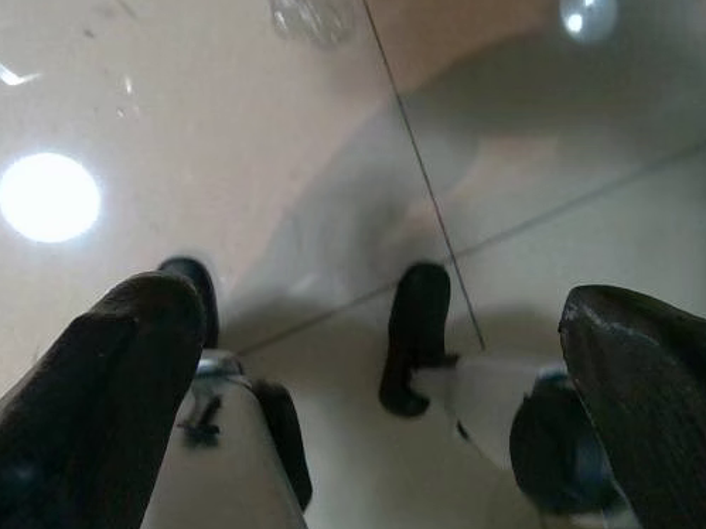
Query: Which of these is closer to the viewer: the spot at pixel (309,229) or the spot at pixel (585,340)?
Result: spot at pixel (585,340)
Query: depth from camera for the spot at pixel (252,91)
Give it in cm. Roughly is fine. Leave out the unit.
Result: 58
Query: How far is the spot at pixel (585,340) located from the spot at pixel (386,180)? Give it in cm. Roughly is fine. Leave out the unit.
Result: 55
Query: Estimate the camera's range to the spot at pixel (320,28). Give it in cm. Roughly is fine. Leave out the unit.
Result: 59
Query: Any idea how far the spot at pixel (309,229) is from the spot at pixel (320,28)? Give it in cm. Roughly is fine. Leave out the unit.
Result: 21
